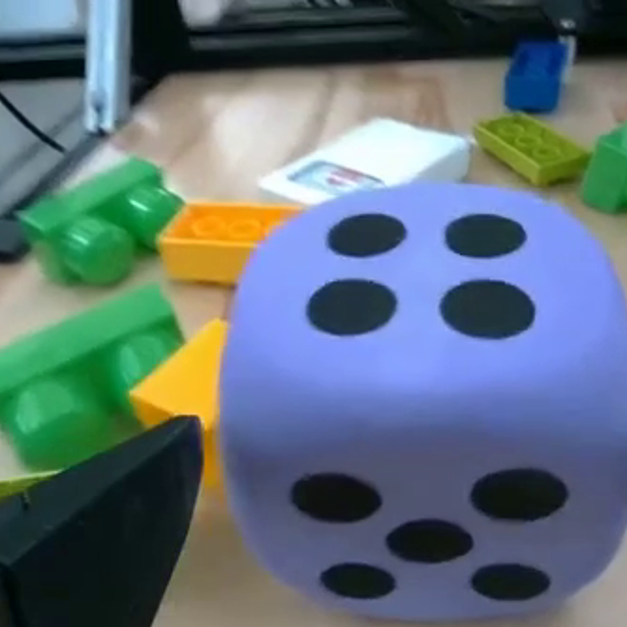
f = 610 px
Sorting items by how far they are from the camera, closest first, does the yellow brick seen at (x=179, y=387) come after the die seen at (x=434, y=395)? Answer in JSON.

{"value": "yes"}

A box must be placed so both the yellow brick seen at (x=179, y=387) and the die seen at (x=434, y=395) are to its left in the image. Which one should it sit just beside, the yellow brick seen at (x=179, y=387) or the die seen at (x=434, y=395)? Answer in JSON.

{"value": "the die"}

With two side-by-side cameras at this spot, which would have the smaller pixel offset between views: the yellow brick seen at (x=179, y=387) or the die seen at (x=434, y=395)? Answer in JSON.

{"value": "the yellow brick"}

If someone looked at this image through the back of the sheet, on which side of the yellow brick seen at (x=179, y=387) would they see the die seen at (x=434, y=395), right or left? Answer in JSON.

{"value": "left"}

